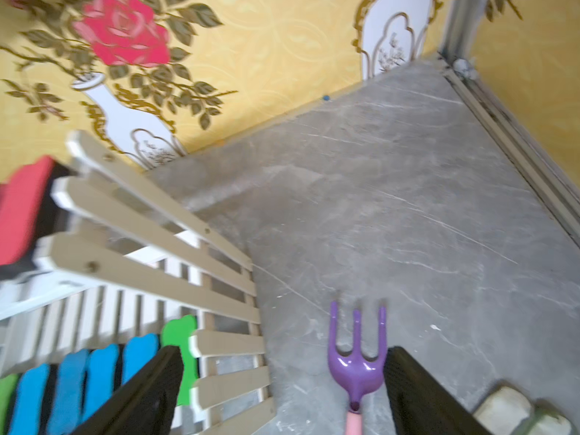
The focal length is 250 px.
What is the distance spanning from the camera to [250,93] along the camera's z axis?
52.0 centimetres

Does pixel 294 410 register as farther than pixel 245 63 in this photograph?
No

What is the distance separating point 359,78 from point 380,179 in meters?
0.264

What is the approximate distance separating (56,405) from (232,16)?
52.6cm

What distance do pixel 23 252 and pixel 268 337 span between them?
0.967 ft

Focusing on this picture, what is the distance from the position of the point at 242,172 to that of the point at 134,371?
35.4 centimetres

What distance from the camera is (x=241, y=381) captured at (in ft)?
0.853

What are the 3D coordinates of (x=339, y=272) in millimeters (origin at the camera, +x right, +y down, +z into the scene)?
(72, 76, 370)

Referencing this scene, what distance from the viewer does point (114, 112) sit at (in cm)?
48.0

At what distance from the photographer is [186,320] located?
0.239 meters

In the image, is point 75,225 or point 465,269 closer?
point 75,225

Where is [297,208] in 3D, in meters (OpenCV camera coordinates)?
(0.013, -0.015, 0.432)

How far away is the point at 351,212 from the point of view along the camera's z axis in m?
0.404

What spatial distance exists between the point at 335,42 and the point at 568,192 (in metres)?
0.427

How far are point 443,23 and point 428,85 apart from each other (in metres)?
0.131

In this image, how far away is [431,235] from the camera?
0.361 metres

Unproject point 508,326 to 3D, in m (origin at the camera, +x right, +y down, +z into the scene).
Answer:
(0.252, 0.118, 0.300)

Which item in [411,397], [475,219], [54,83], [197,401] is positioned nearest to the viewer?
[411,397]

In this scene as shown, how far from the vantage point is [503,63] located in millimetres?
426

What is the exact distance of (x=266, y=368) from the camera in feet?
1.081

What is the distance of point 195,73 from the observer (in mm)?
460

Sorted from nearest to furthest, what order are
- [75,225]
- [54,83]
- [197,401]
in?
[75,225], [197,401], [54,83]
